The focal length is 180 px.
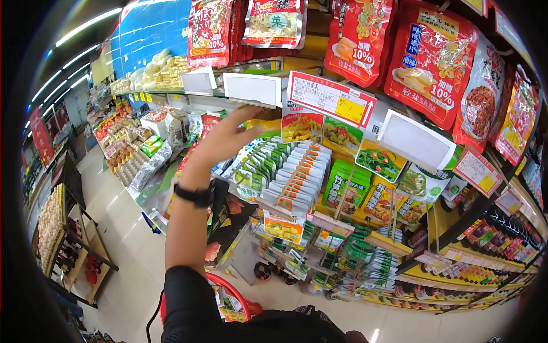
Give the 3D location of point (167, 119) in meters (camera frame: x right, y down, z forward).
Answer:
(-0.956, -0.426, 1.108)

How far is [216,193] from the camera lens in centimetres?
32.4

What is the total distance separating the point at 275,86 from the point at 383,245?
1.089ft

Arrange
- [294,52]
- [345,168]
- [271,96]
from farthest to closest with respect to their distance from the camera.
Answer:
[345,168] > [294,52] > [271,96]

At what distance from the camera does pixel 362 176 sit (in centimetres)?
46.8

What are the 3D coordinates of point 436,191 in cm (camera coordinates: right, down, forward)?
(34.3, 4.3, 29.4)

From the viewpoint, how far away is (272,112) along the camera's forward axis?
19.83 inches

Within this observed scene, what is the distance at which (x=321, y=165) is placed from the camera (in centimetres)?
49.6

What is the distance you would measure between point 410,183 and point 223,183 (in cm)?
39.8

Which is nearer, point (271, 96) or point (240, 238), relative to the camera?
point (271, 96)

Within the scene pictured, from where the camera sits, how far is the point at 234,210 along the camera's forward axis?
2.593 ft

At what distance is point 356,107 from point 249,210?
2.386 feet

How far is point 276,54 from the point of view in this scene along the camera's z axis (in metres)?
0.332

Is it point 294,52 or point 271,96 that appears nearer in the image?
point 271,96

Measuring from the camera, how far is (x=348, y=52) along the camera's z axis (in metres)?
0.182

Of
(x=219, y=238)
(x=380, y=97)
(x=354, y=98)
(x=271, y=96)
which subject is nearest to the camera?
(x=354, y=98)

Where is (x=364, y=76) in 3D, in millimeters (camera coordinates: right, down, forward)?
(95, -119, 179)

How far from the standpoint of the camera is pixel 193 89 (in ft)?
0.816

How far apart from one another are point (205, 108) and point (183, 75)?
1002mm

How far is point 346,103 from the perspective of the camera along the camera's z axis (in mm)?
168

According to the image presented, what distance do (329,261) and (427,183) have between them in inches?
25.15

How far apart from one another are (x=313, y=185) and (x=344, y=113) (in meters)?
0.289
